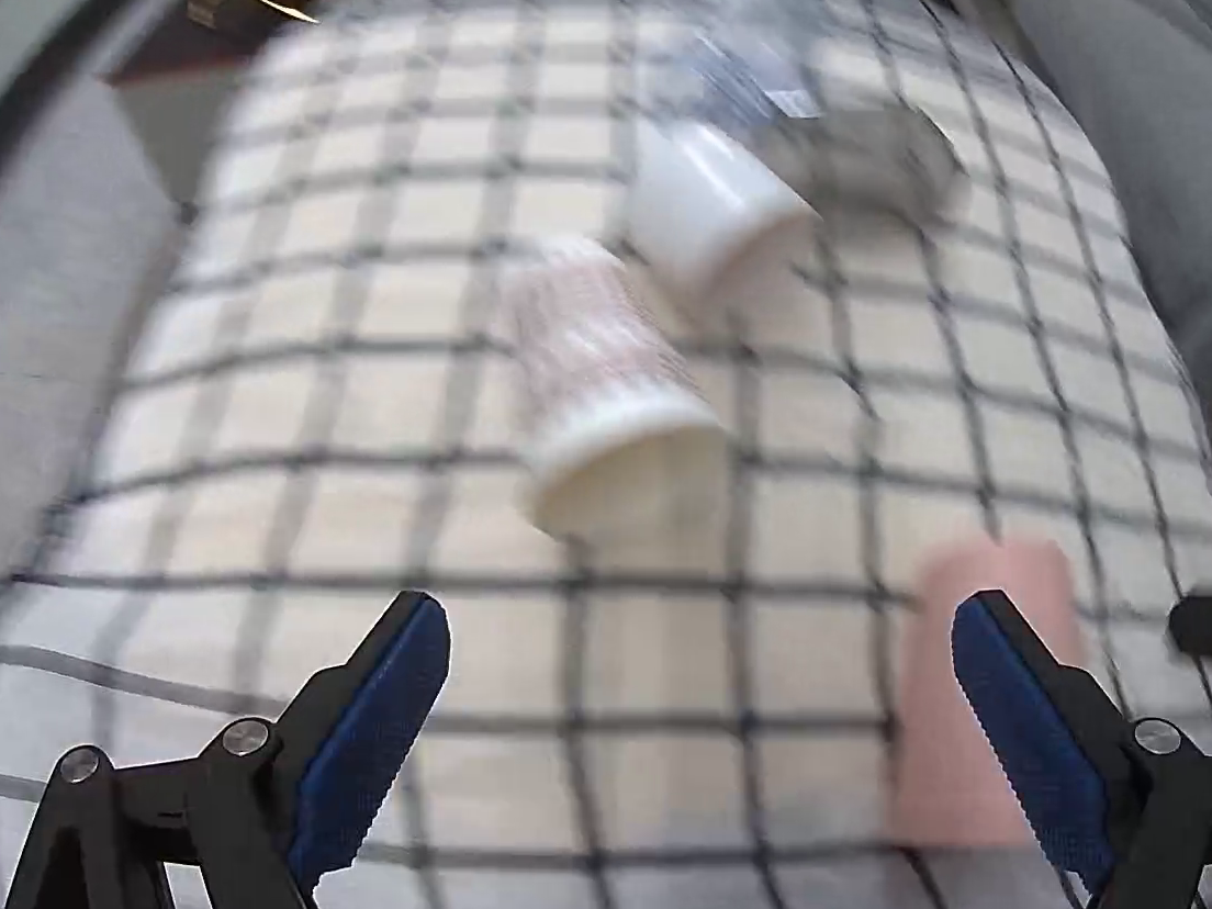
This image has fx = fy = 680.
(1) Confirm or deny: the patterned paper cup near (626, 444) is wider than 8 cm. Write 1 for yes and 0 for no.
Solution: 0
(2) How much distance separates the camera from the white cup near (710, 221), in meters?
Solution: around 0.247 m
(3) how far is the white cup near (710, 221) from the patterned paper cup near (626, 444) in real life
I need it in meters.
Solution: around 0.097 m
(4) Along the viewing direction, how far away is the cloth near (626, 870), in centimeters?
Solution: around 19.4 cm
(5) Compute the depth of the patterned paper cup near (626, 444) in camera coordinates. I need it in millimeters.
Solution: around 202 mm
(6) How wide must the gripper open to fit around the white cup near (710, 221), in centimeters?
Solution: around 8.0 cm
